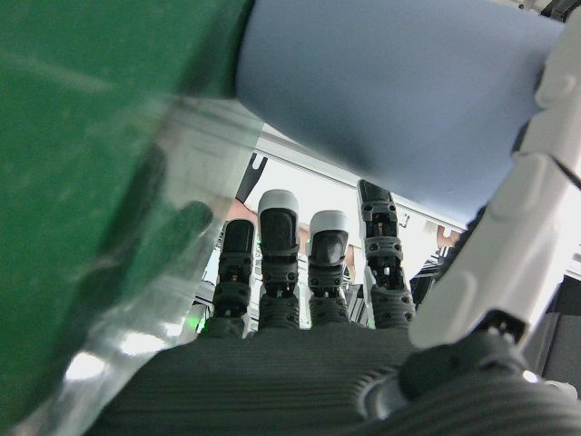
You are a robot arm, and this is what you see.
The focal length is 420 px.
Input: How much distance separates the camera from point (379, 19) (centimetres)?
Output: It's roughly 11.3 cm from the lens.
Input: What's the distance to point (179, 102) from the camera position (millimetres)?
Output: Somewhere near 97 mm.
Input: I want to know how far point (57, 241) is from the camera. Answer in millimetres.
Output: Maybe 68 mm.
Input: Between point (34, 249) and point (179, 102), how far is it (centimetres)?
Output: About 4.8 cm apart.
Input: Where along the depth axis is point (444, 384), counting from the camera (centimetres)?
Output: It's roughly 6.9 cm from the lens.
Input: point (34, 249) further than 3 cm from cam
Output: Yes
